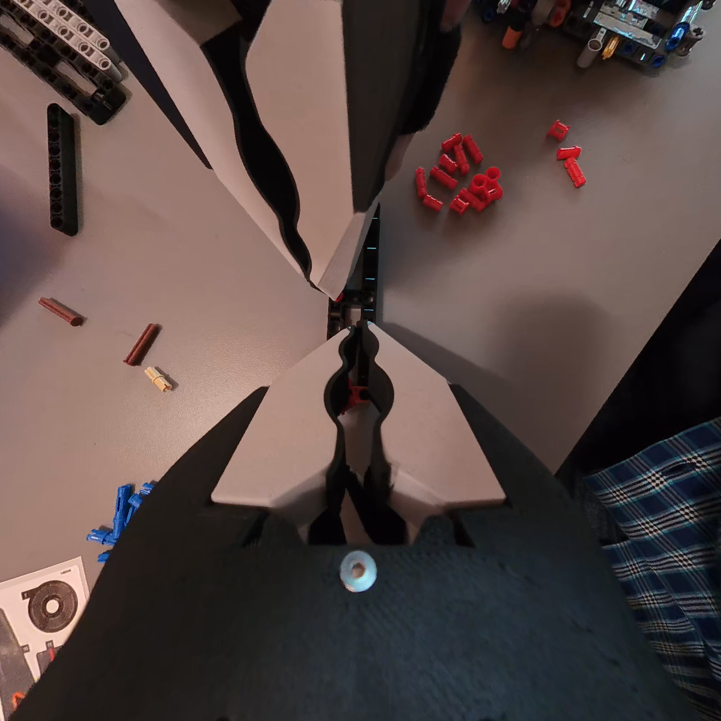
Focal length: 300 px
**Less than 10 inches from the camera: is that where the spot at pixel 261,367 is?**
Yes

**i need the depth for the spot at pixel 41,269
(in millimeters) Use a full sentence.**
The spot at pixel 41,269 lies at roughly 165 millimeters from the camera.

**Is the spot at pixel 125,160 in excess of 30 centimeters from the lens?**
No

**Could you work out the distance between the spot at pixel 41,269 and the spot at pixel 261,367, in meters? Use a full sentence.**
The real-world distance between the spot at pixel 41,269 and the spot at pixel 261,367 is approximately 0.134 meters.

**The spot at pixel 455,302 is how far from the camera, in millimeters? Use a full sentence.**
Measured from the camera, the spot at pixel 455,302 is 158 millimeters away.

